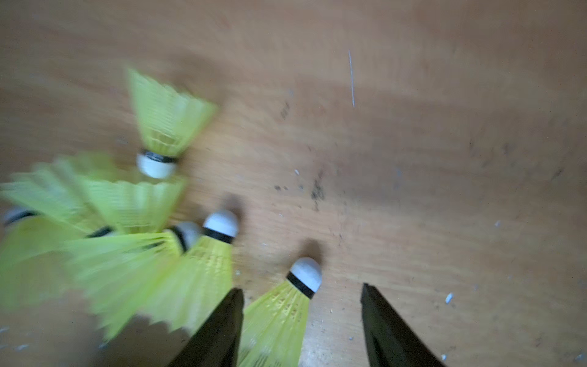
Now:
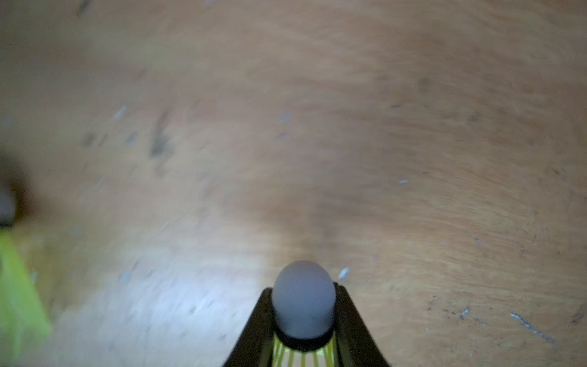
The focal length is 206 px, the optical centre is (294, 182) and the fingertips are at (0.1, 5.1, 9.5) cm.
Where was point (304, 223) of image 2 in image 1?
[415, 252]
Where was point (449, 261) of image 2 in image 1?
[552, 300]
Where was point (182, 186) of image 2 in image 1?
[328, 219]
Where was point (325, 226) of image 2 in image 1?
[432, 256]
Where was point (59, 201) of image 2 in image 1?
[257, 225]
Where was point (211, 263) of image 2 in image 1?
[346, 276]
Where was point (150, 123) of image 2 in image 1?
[311, 179]
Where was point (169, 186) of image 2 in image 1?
[321, 219]
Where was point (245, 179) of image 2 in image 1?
[370, 216]
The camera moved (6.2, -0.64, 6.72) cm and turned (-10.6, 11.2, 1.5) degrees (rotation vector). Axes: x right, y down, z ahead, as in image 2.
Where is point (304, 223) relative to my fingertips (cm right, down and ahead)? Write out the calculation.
Same point in image 1: (415, 252)
Lens distortion: small
With the camera's turn undone = (415, 252) rotated by (10.6, -11.2, -1.5) degrees = (363, 205)
Disparity in x = 363 - 304 = 59 px
Pixels from centre = 363 - 294 = 69 px
Depth = (focal length * move right - pixels from centre * move ahead) / disparity = (206 * 6.2 - 69 * 6.72) / 59 = (1277.2 - 463.68) / 59 = 813.52 / 59 = 13.8 cm
Right of the camera = (x - centre x) * depth / focal length = (304 - 294) * 13.8 / 206 = 0.7 cm
Down from the camera = (y - centre y) * depth / focal length = (223 - 182) * 13.8 / 206 = 2.7 cm
From the fingertips = (right, down, depth) - fingertips = (0.7, 2.7, 13.8) - (0.1, 5.1, 9.5) = (0.6, -2.4, 4.3) cm
Would closing now pinch that exact spot? no
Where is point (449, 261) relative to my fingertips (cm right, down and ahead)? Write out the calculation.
Same point in image 1: (552, 300)
Lens distortion: small, but non-square pixels can throw off triangulation
Depth by eye: about 15.5 cm
Right of the camera: about 11.7 cm
Down from the camera: about 5.5 cm
From the fingertips = (right, down, depth) - fingertips = (11.7, 5.5, 15.5) - (0.1, 5.1, 9.5) = (11.6, 0.4, 6.0) cm
Would closing now pinch that exact spot? no
